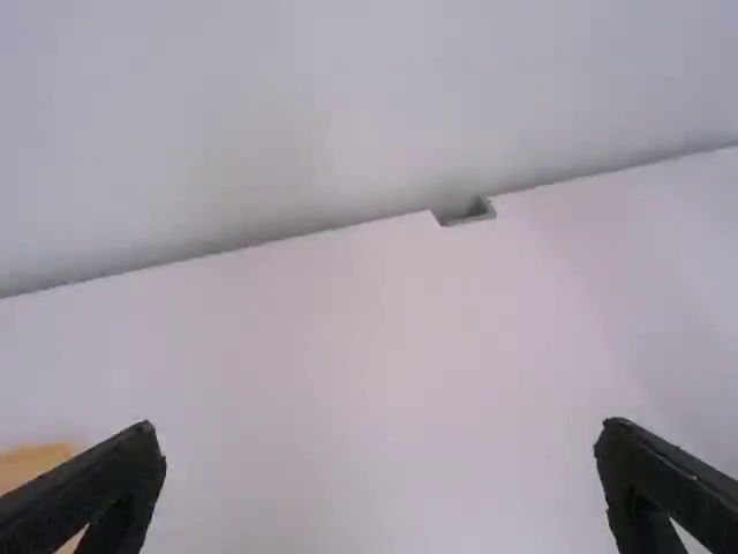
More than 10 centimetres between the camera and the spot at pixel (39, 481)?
No.
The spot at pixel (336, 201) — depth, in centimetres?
About 47.0 centimetres.
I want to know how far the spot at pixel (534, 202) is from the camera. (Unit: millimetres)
About 497 millimetres.
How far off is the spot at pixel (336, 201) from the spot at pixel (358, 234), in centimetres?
About 4.4 centimetres.
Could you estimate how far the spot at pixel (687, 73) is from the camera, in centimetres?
About 48.0 centimetres.
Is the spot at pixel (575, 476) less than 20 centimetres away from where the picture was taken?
No.
